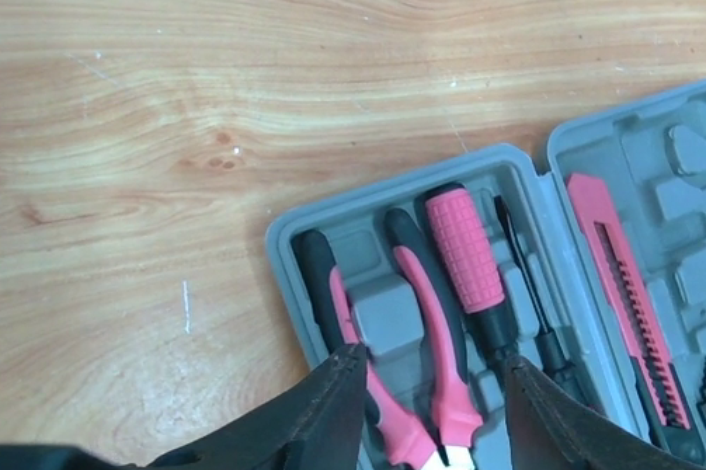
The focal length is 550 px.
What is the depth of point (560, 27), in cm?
27.9
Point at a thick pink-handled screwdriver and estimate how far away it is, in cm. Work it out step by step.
Pixel: (458, 229)
Edge pixels: (453, 281), (495, 265)
Span in pixels = sqrt((495 - 453)^2 + (281 - 265)^2) = 45 px
Physical span: about 2.0 cm
Depth = focal length * physical span / span in pixels = 550 * 2.0 / 45 = 24.4 cm
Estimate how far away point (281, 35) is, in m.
0.239
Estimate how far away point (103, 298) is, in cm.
21.8
